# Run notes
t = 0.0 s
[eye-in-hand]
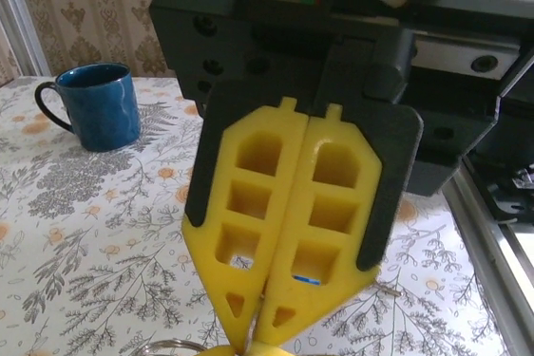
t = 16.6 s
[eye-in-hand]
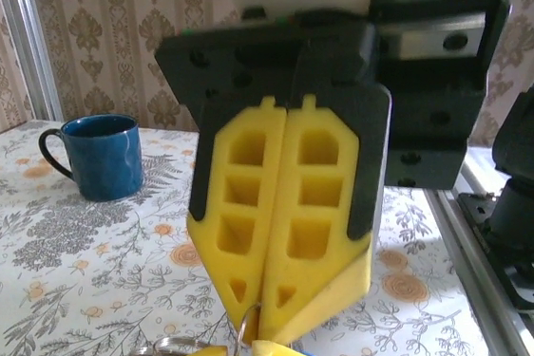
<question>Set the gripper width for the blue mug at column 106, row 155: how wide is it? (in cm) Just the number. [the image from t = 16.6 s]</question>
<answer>11.6</answer>
